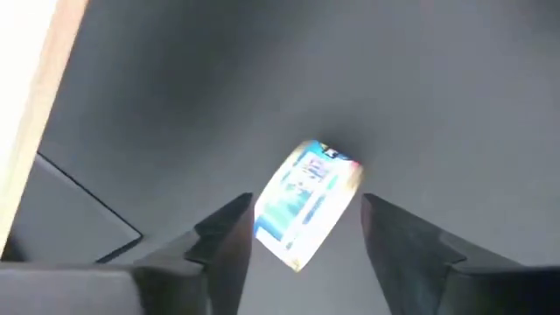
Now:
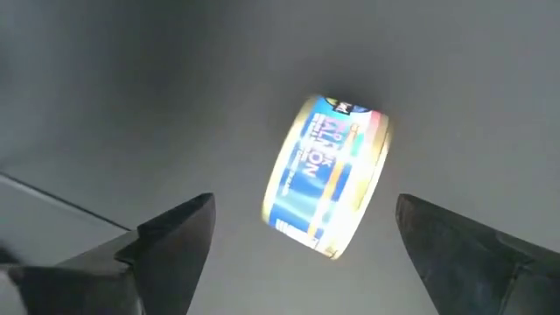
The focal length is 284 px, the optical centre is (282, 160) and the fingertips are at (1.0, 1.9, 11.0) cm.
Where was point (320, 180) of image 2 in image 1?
[300, 202]
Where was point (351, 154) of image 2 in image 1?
[327, 187]
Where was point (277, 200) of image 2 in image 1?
[264, 212]
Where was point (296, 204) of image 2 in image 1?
[277, 217]
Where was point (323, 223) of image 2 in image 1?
[294, 238]
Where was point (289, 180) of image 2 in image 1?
[277, 197]
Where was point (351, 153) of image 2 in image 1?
[327, 187]
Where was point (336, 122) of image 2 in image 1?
[322, 162]
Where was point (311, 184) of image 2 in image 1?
[293, 204]
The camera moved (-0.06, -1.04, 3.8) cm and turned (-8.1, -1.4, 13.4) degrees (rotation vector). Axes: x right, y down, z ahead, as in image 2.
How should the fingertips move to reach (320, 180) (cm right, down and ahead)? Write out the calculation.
Match in image 1: (300, 202)
Lens distortion: small
With the camera's turn undone = (300, 202) rotated by (8.1, 1.4, -13.4) degrees = (311, 156)
Disparity in y = 156 - 180 = -24 px
Pixels from centre = 156 - 160 = -4 px
Depth = (focal length · move down - pixels from centre · move ahead) / disparity = (284 · (-1.04) - (-4) · 3.8) / (-24) = (-295.36 - (-15.2)) / (-24) = -280.16 / (-24) = 11.7 cm
Right of the camera = (x - centre x) · depth / focal length = (320 - 282) · 11.7 / 284 = 1.6 cm
Down from the camera = (y - centre y) · depth / focal length = (180 - 160) · 11.7 / 284 = 0.8 cm
From the fingertips = (right, down, depth) - fingertips = (1.6, 0.8, 11.7) - (1.0, 1.9, 11.0) = (0.6, -1.1, 0.7) cm
Would closing now pinch that exact spot? maybe
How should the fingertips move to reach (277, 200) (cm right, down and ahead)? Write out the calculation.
Match in image 1: (264, 212)
Lens distortion: small
With the camera's turn undone = (264, 212) rotated by (8.1, 1.4, -13.4) degrees = (279, 174)
Disparity in y = 174 - 200 = -26 px
Pixels from centre = 174 - 160 = 14 px
Depth = (focal length · move down - pixels from centre · move ahead) / disparity = (284 · (-1.04) - 14 · 3.8) / (-26) = (-295.36 - 53.2) / (-26) = -348.56 / (-26) = 13.4 cm
Right of the camera = (x - centre x) · depth / focal length = (277 - 282) · 13.4 / 284 = -0.2 cm
Down from the camera = (y - centre y) · depth / focal length = (200 - 160) · 13.4 / 284 = 1.9 cm
From the fingertips = (right, down, depth) - fingertips = (-0.2, 1.9, 13.4) - (1.0, 1.9, 11.0) = (-1.2, 0.0, 2.4) cm
Would closing now pinch that exact spot? no
